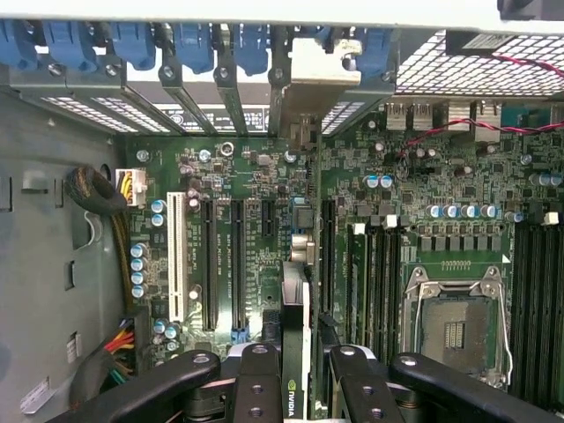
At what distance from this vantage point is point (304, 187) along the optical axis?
0.779 ft

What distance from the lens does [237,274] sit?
0.237m

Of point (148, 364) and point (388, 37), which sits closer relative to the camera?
point (388, 37)

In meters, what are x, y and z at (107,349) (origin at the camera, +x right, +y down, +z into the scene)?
(-0.096, 0.074, 0.190)

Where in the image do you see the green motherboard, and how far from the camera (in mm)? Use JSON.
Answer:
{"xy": [256, 176], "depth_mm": 235}

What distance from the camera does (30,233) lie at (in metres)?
0.146

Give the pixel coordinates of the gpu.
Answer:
(296, 309)

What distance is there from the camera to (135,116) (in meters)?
0.174

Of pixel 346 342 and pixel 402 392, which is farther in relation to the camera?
pixel 346 342

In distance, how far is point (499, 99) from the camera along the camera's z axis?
20.5cm

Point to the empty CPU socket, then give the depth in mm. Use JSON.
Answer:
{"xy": [454, 325], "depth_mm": 247}

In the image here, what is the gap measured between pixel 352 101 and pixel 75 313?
0.173 meters

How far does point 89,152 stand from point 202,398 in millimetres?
160

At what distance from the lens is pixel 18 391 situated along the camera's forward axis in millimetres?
139

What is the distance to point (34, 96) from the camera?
133 millimetres

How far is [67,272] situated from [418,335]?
22.5cm

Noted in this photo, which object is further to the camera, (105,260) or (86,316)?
(105,260)

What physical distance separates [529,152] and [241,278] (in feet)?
0.728

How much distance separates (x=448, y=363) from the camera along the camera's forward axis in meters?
0.247

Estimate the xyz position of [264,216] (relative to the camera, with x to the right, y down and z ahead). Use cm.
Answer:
(-1.1, 0.1, 23.5)
